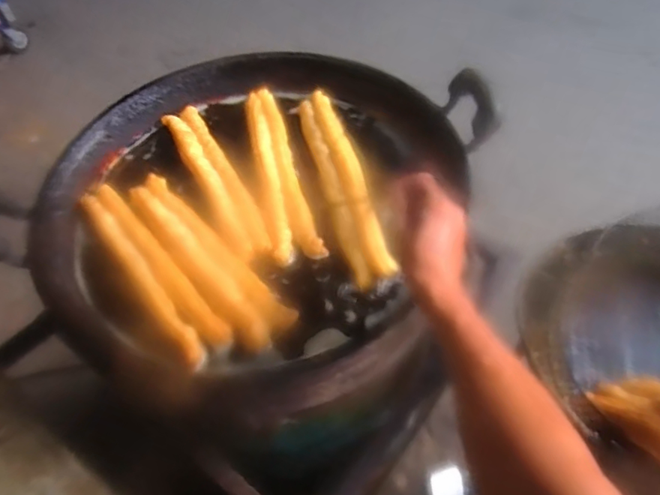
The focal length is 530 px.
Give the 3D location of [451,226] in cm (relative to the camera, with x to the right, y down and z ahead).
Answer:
(12.2, -2.2, 53.6)

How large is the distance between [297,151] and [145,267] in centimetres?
30.5

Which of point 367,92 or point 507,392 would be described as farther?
point 367,92

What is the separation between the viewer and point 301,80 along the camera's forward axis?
1.011 m

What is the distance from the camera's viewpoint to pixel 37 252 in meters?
0.712

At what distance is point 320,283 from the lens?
2.347 ft

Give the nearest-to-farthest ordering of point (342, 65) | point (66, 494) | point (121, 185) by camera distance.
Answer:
point (66, 494) < point (121, 185) < point (342, 65)

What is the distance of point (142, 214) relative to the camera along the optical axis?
0.800 meters

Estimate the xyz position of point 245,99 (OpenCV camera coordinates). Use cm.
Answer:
(-15.8, -27.7, 99.4)

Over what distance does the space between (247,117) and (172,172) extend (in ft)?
0.561

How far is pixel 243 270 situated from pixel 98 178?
336 mm

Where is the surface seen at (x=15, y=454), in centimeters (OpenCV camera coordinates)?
(-39.5, 25.9, 66.8)

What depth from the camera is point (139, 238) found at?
2.458 feet

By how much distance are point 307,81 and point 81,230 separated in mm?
489

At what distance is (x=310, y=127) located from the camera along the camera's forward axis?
0.901 m

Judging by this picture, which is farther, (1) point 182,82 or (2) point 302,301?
(1) point 182,82

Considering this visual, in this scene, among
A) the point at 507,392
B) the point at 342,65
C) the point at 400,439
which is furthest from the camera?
the point at 400,439

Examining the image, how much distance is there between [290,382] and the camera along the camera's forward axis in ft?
2.217

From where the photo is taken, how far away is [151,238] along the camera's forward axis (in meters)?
0.756

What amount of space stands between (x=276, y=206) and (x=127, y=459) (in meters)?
0.778

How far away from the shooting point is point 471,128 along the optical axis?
0.783 m

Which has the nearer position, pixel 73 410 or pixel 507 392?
pixel 507 392

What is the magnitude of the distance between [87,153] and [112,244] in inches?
7.29
